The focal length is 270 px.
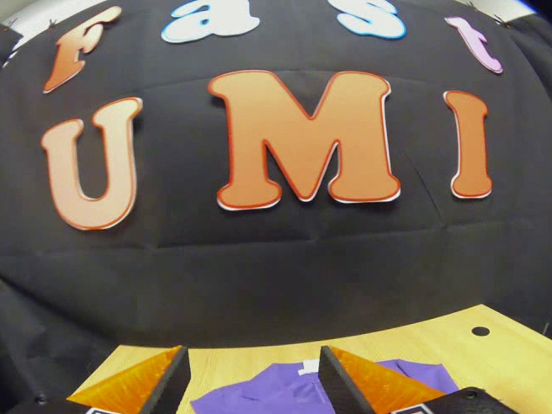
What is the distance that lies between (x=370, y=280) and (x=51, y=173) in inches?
33.55

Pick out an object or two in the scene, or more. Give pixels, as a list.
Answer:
- wooden table (520, 362)

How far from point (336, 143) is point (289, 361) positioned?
580 mm

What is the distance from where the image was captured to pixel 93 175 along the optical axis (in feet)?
1.703

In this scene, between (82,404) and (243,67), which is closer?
(82,404)

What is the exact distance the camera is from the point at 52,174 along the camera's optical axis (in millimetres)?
520

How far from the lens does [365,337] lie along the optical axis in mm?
627

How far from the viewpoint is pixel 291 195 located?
1.696ft

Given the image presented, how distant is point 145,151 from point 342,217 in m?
0.432

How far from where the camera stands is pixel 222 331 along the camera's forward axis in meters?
0.575

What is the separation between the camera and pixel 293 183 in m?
0.492

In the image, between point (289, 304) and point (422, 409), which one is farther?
point (289, 304)

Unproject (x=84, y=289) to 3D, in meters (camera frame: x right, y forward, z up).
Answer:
(-0.507, 0.550, -0.235)

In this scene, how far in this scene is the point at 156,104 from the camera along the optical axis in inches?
19.33

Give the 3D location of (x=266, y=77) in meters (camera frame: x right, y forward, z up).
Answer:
(-0.013, 0.467, 0.285)

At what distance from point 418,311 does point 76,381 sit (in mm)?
1129

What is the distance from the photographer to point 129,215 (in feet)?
1.707

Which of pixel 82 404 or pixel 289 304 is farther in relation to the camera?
pixel 289 304
